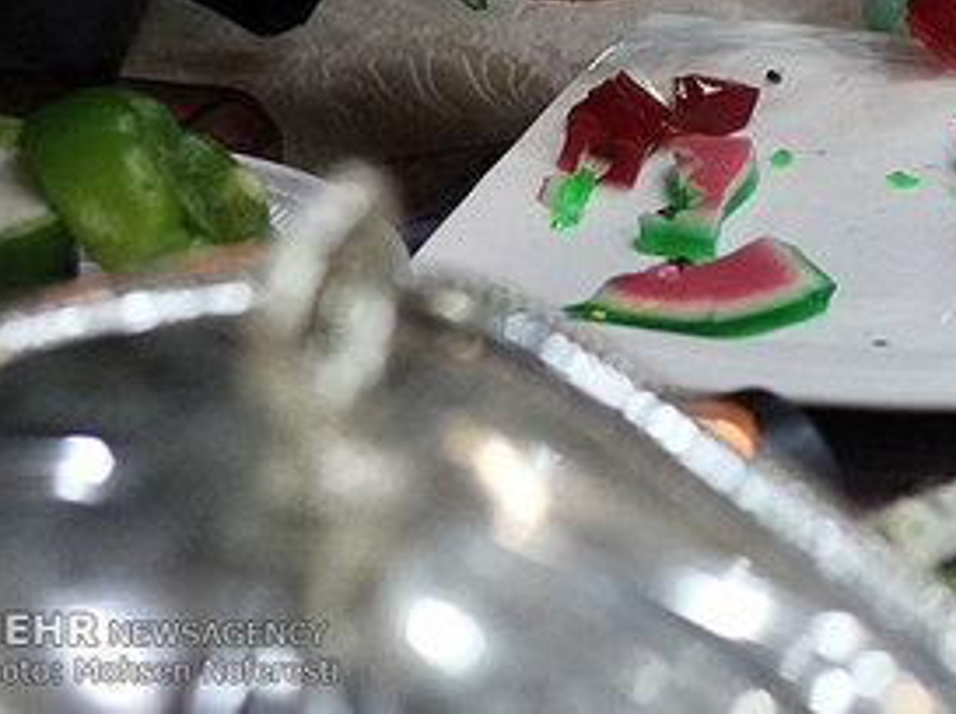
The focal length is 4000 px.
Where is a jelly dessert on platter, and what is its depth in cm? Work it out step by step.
Pixel: (716, 292)
Opposite edges: (569, 309), (831, 281)
Apparent span = √((831 − 569)² + (309 − 281)²) = 263 px
Actual span ≈ 6.7 cm
Depth = focal length × actual span / apparent span = 4000 × 6.7 / 263 = 101.9 cm
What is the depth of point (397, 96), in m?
1.23
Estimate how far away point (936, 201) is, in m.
1.08
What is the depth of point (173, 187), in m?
1.00
